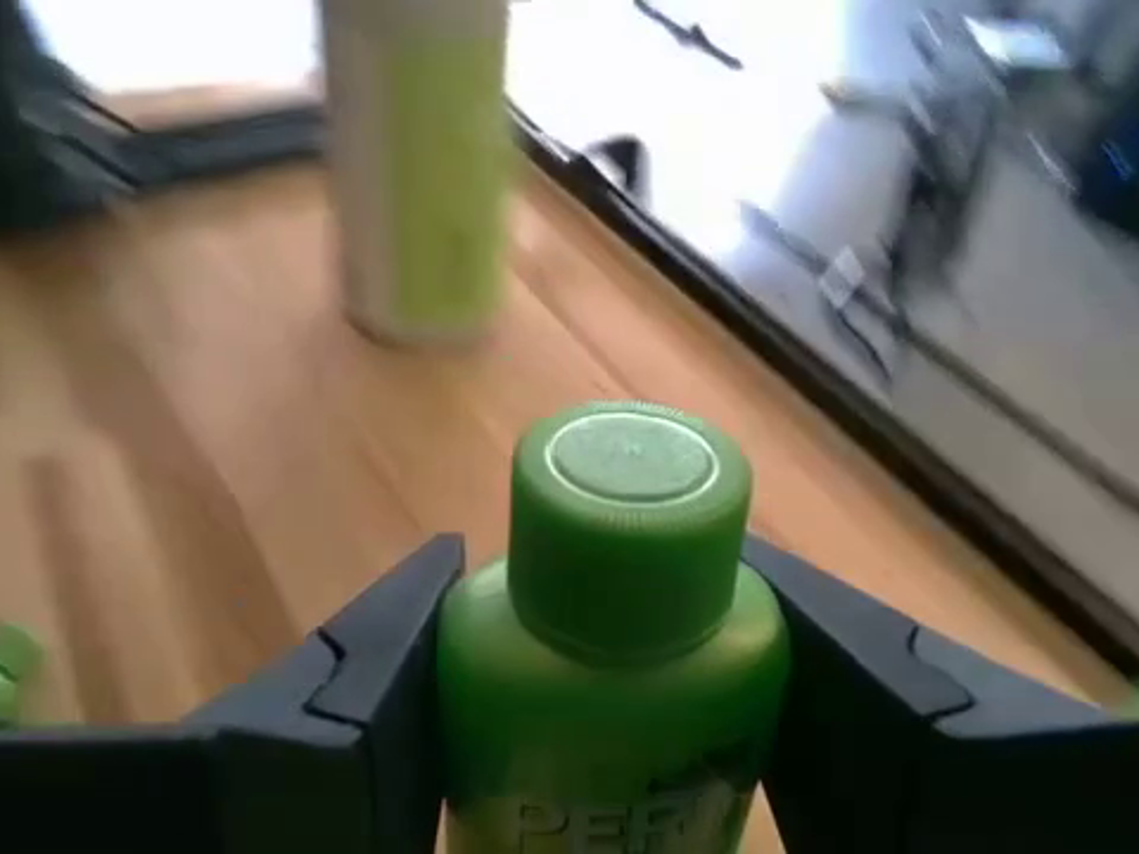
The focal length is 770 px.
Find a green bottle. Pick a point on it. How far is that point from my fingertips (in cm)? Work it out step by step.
Where the fingertips would meet: pixel (602, 555), depth ≈ 10.9 cm
Green bottle: pixel (620, 582), depth ≈ 6.4 cm
Ahead = object depth - fingertip depth = 6.4 - 10.9 = -4.5 cm
Right of the fingertips ≈ -0.3 cm
Down from the fingertips ≈ -0.5 cm
Distance = sqrt(ahead^2 + right^2 + down^2) = sqrt((-4.5)^2 + (-0.3)^2 + (-0.5)^2) = 4.5 cm
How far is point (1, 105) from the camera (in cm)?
46.1
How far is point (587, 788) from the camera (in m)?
0.069
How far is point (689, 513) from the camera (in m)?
0.064
